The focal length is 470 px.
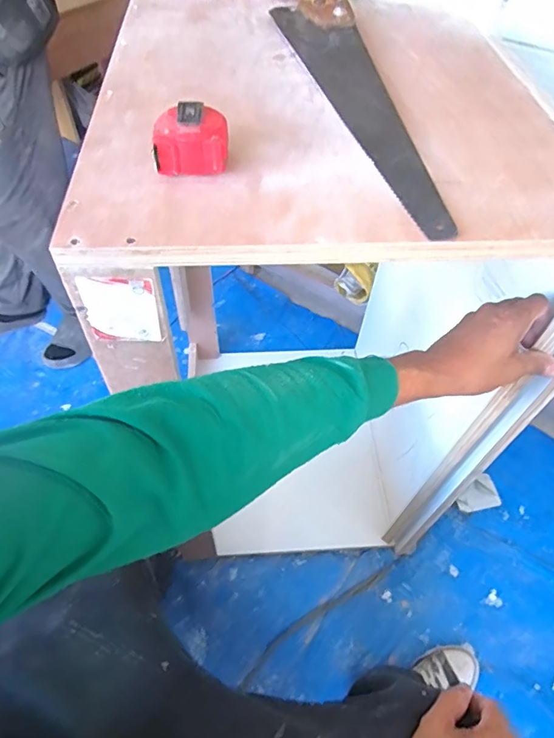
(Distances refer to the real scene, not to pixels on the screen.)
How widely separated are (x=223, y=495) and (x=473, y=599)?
35.11 inches

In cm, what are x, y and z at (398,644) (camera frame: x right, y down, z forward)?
(24.7, 55.9, 95.7)

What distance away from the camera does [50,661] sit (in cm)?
47.2

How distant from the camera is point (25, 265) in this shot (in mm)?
1278

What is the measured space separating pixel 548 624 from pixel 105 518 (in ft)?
3.539

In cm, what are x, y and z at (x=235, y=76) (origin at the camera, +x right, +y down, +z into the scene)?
(-4.6, -33.2, 53.5)

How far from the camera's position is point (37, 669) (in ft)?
1.527

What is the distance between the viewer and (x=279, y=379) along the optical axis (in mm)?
377

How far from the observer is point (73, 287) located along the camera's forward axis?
385 millimetres

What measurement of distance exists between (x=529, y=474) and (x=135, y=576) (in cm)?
102.8

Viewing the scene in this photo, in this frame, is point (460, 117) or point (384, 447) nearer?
point (460, 117)

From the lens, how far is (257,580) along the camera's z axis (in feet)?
3.317

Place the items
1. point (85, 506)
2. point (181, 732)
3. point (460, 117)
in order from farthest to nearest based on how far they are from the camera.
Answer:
point (460, 117) → point (181, 732) → point (85, 506)

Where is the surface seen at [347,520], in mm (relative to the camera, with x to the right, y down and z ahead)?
(163, 349, 1089)

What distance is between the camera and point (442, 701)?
47.1cm

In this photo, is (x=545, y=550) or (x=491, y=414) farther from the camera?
(x=545, y=550)

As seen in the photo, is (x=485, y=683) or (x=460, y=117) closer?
(x=460, y=117)

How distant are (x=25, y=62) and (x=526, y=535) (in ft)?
4.620

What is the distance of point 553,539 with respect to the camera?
1095 millimetres

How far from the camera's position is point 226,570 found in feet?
3.373

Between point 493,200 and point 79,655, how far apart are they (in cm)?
58.7

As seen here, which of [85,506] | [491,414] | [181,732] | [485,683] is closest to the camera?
[85,506]

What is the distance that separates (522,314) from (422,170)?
0.170 m
